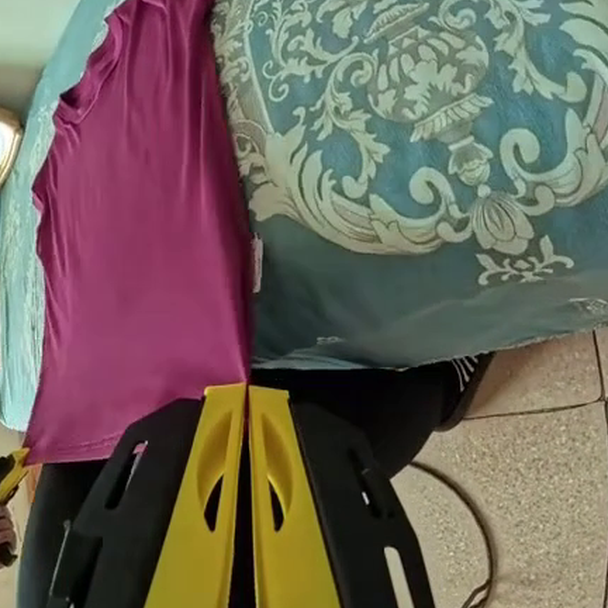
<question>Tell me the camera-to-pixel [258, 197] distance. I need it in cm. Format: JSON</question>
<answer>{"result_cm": 31.0}</answer>
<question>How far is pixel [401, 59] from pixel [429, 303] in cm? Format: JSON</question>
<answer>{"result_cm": 16.7}</answer>
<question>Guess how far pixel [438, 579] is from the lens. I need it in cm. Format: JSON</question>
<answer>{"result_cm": 73.6}</answer>
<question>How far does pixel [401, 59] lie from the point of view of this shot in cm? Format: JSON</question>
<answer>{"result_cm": 23.8}</answer>
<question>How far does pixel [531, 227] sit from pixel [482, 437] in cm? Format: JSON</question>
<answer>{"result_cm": 65.8}</answer>
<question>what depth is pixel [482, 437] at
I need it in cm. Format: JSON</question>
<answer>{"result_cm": 73.9}</answer>
